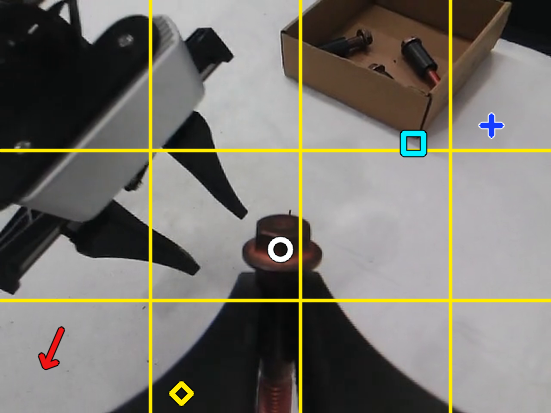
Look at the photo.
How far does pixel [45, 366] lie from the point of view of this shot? Depth: 27.5 cm.
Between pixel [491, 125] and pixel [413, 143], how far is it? About 7.1 cm, straight-line.
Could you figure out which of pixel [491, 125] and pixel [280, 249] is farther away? Farther: pixel [491, 125]
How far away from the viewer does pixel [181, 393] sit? Approximately 6.2 cm.
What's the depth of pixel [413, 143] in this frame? Approximately 35.9 cm.
